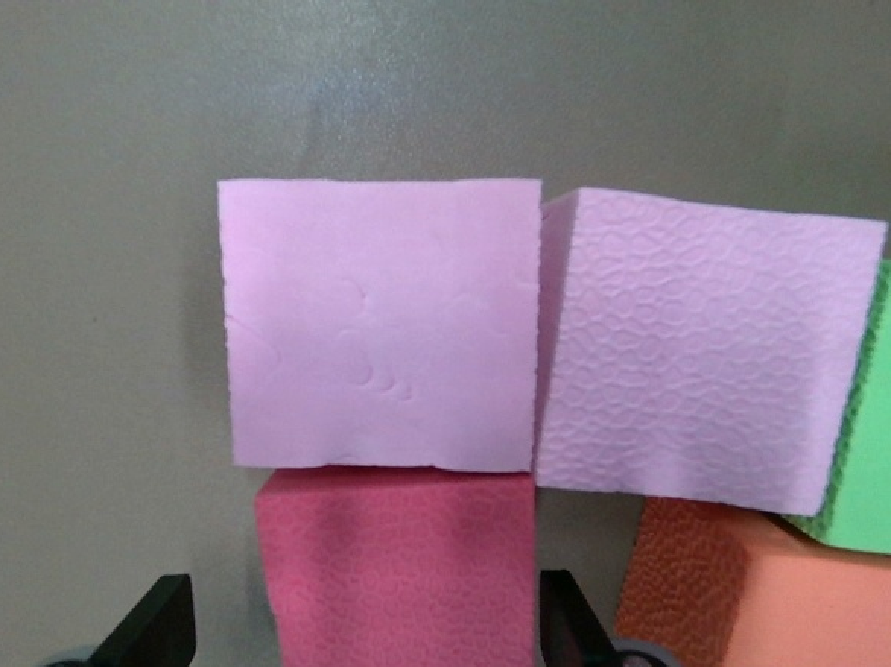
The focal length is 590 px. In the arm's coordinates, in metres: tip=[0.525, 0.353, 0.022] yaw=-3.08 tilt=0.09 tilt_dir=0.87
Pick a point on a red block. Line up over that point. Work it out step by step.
Red block: at (397, 600)
Going straight down, the gripper lands at: (368, 581)
Offset right in the picture: about 0.011 m
Offset up in the picture: about 0.014 m, after correcting for the viewing angle (in raw pixels, the point is below the landing spot)
Picture right, in the arm's axes = (cos(yaw), sin(yaw)) = (cos(-3.08), sin(-3.08)) = (-0.998, -0.062)
Picture up, in the arm's axes = (-sin(yaw), cos(yaw)) = (0.062, -0.998)
Move = offset right * picture right + offset up * picture up = 0.011 * (-0.998, -0.062) + 0.014 * (0.062, -0.998) = (-0.010, -0.015) m
Target = tip + move = (0.525, 0.353) + (-0.010, -0.015) = (0.515, 0.338) m
Length of the move = sqrt((-0.010)^2 + (-0.015)^2) = 0.018 m
Lined up to begin with (within 0.02 m)? 0.018 < 0.02, so yes
